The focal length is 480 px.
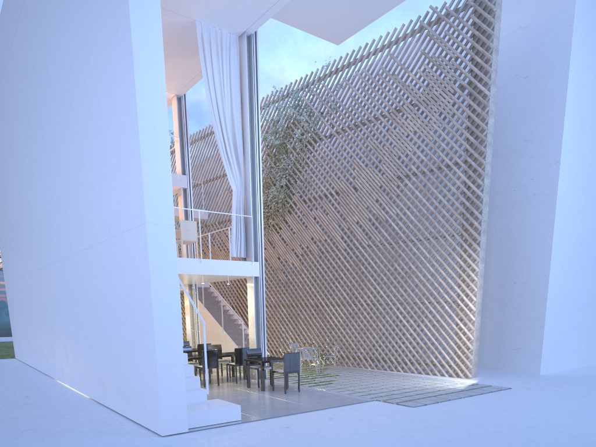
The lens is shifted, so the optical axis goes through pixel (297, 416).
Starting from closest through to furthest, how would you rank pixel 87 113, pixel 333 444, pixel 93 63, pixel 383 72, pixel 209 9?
pixel 333 444 < pixel 93 63 < pixel 87 113 < pixel 209 9 < pixel 383 72

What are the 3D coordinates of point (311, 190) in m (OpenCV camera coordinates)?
(0.20, -3.36, 7.12)

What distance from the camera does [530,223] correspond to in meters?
5.91

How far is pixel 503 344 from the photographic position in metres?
6.42

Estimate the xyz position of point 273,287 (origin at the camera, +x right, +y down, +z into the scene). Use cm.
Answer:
(-41, -216, 807)

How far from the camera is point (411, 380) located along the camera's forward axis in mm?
5640

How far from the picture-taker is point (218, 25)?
16.3 feet

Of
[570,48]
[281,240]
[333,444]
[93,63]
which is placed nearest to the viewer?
[333,444]

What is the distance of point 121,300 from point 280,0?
137 inches

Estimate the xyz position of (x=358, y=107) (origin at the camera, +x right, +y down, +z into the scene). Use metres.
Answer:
(0.80, -4.10, 6.37)

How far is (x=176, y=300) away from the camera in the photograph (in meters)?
3.19

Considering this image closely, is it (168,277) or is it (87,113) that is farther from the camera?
(87,113)

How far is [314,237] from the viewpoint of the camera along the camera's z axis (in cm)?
723

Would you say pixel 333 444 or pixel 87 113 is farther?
pixel 87 113

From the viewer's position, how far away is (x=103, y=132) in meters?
3.38

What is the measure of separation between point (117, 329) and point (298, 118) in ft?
16.9

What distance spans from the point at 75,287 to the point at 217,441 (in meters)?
2.61

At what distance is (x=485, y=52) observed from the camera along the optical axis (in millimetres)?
5049

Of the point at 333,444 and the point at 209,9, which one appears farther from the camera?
the point at 209,9

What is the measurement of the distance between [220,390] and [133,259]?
2.04 meters

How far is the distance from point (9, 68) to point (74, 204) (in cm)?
312

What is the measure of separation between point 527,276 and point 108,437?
5.36 meters

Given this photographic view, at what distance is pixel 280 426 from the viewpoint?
11.6 ft
